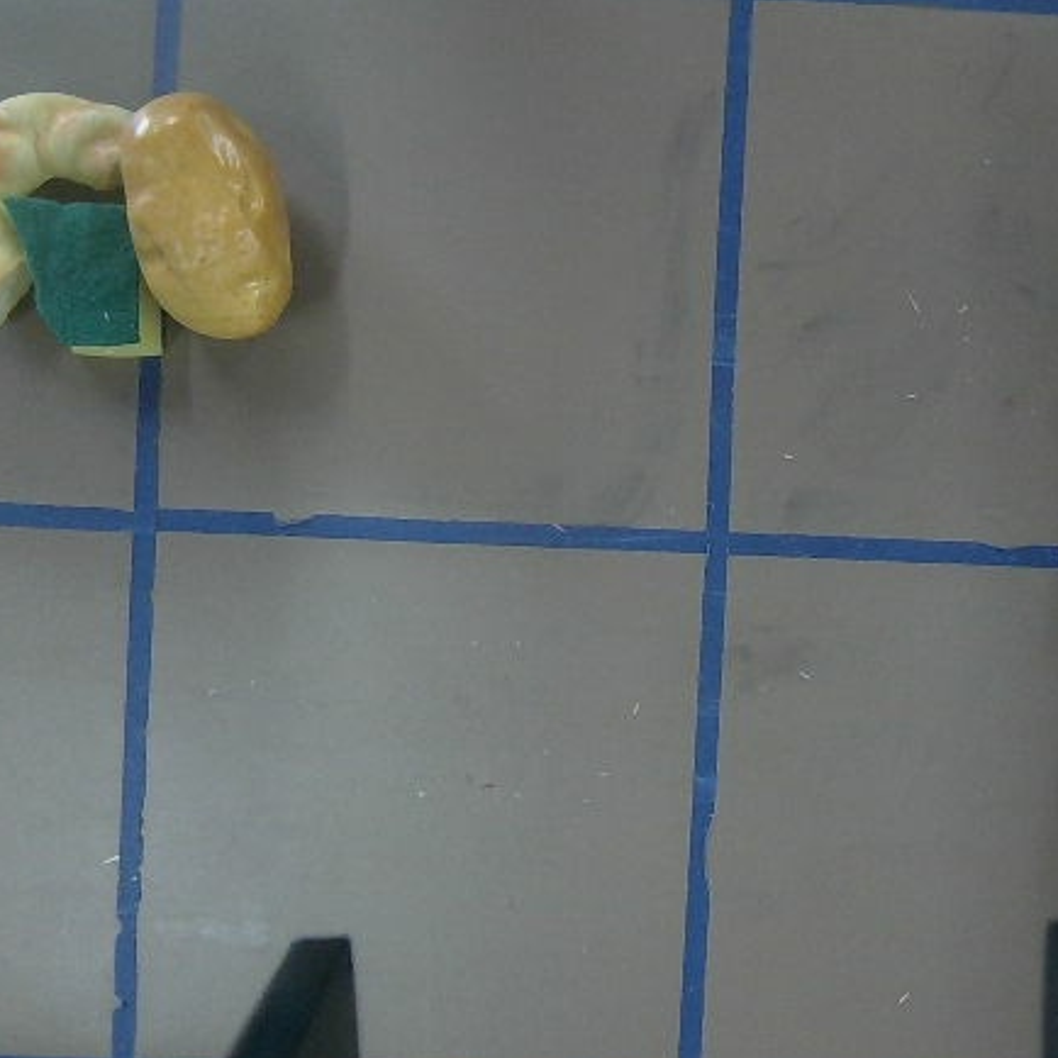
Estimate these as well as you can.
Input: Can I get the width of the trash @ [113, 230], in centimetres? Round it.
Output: 5 cm
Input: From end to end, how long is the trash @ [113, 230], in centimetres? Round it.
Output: 6 cm
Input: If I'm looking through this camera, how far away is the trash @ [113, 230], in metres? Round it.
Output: 0.45 m
